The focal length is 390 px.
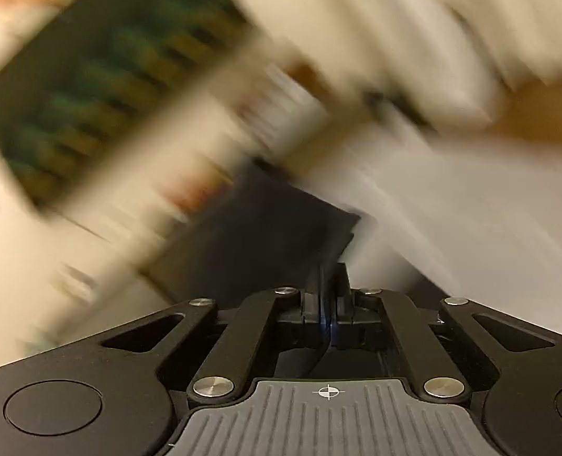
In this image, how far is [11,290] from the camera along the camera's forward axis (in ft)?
5.217

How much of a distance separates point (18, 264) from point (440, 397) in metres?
2.005

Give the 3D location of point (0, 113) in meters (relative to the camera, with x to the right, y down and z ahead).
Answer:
(-1.261, -0.455, 1.350)

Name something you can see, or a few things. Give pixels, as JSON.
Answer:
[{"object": "garment", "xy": [273, 232]}, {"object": "pale worktop", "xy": [561, 232]}]

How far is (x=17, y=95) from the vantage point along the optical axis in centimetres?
135.4

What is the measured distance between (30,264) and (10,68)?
0.890m

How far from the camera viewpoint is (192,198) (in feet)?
5.401

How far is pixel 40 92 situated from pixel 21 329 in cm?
114.9

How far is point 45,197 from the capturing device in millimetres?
1503

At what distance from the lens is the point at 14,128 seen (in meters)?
1.386

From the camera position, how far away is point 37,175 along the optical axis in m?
1.466

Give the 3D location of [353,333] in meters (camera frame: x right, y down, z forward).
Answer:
(0.017, 0.025, 0.090)

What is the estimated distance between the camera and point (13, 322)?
162.6 centimetres

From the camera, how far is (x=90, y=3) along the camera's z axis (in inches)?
52.46
